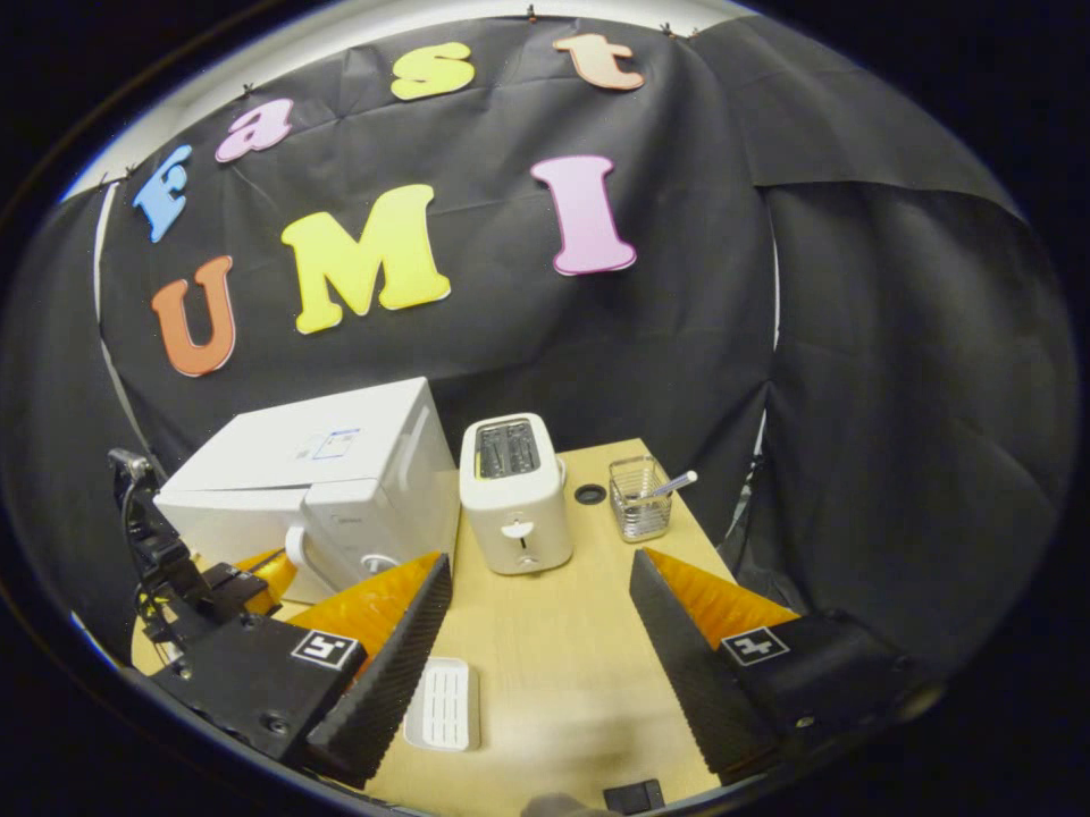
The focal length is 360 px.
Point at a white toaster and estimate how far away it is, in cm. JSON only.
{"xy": [514, 474], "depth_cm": 40.6}
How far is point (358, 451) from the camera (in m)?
0.354
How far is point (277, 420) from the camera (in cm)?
47.4
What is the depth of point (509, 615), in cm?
38.4
